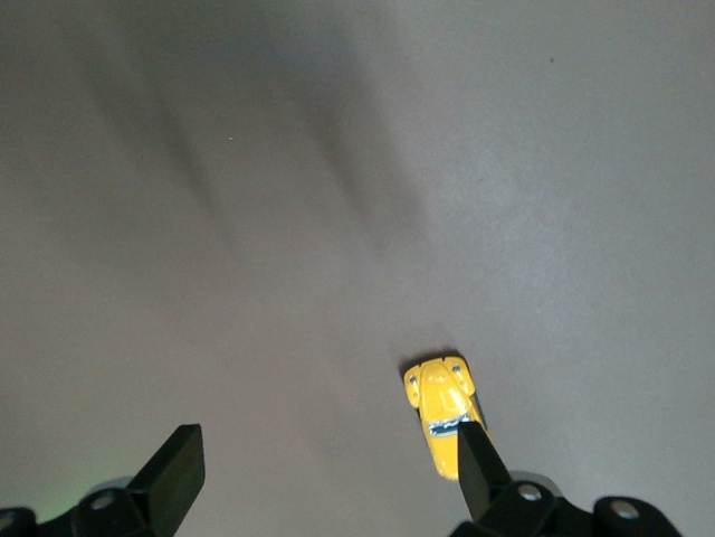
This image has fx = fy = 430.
What distance separates the yellow beetle car at (444,411) from the camera? I need it in cm. 29.6 cm.
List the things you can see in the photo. A yellow toy car and two black gripper fingers are in view.
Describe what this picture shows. A small yellow toy car sits on a plain grey surface, partly hidden by the right one of two black gripper fingers at the bottom of the view.
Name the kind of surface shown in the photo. A plain, smooth grey surface
How far back from the lens is the spot at (284,389)? I need it in cm. 33.2 cm.
Please tell me the depth of the spot at (265,294) as seen from the camera. I need it in cm. 30.4 cm.
